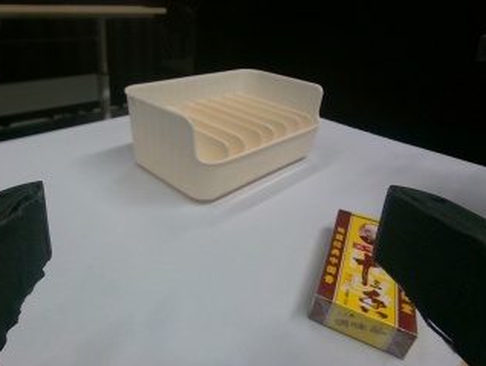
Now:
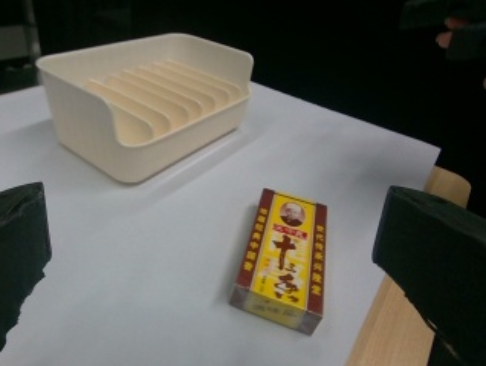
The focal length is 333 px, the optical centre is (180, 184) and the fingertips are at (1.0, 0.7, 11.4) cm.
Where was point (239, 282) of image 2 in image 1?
[320, 293]
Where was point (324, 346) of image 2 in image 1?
out of view
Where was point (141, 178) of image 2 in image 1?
[214, 196]
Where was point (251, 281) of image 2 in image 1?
[333, 293]
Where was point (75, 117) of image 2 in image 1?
[156, 137]
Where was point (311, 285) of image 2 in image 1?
[400, 303]
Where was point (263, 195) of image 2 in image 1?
[339, 216]
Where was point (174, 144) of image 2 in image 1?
[247, 166]
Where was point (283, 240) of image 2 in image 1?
[364, 258]
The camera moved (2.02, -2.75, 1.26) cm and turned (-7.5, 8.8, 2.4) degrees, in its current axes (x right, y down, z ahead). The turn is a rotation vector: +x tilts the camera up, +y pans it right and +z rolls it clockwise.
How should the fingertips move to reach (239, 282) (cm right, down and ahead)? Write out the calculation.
In image 1: (320, 293)
Lens distortion: small
With the camera's turn undone = (320, 293) rotated by (7.5, -8.8, -2.4) degrees = (263, 238)
Shift in y = 238 − 282 = -44 px
Pixels from centre = 238 − 184 = 54 px
Depth = (focal length × move down − pixels from centre × move ahead) ÷ shift = (333 × (-2.75) − 54 × 1.26) ÷ (-44) = (-915.75 − 68.04) ÷ (-44) = -983.79 ÷ (-44) = 22.4 cm
Right of the camera = (x − centre x) × depth ÷ focal length = (239 − 180) × 22.4 ÷ 333 = 4.0 cm
Down from the camera = (y − centre y) × depth ÷ focal length = (282 − 184) × 22.4 ÷ 333 = 6.6 cm
Offset = (right, down, depth) − fingertips = (4.0, 6.6, 22.4) − (1.0, 0.7, 11.4) = (3.0, 5.9, 11.0) cm
Between the fingers? no
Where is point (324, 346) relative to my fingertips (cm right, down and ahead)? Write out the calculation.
In image 1: out of view, so can't triangulate
Depth ≈ 21.7 cm
Right of the camera ≈ 9.5 cm
Down from the camera ≈ 10.7 cm
Offset = (right, down, depth) − fingertips = (9.5, 10.7, 21.7) − (1.0, 0.7, 11.4) = (8.5, 10.0, 10.3) cm
Between the fingers? no
